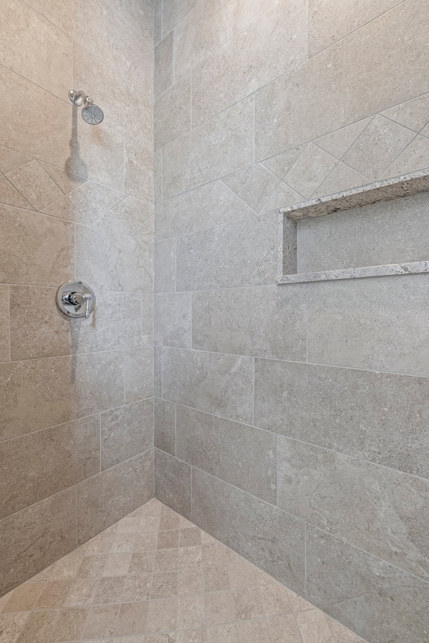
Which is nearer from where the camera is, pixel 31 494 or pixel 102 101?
pixel 31 494

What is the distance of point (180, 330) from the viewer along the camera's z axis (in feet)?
4.76

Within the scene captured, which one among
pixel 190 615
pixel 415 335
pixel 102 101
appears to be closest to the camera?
pixel 415 335

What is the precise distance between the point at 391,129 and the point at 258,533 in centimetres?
147

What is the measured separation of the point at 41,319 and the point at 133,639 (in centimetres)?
111

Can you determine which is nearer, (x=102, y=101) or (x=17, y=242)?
(x=17, y=242)

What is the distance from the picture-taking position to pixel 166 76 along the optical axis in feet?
4.89

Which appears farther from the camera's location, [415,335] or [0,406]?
[0,406]

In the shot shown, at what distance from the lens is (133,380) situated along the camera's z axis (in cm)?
150

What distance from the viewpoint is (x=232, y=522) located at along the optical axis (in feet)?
4.13

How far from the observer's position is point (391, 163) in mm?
853

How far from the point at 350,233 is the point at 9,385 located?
1316 mm

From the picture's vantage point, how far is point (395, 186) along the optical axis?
2.81 ft

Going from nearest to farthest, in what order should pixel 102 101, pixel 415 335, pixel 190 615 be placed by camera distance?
pixel 415 335 → pixel 190 615 → pixel 102 101

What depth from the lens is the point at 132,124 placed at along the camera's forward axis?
147 centimetres

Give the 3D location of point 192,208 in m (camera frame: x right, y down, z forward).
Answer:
(-0.11, -0.53, 1.39)

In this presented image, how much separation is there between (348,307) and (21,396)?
47.5 inches

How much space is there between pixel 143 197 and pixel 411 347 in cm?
136

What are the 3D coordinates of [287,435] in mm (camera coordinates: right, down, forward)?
(266, 415, 1083)

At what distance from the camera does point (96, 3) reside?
1.31 meters

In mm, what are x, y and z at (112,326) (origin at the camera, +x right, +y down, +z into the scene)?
(-484, 24, 1412)

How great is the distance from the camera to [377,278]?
0.88 m

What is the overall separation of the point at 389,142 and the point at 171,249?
0.97 meters
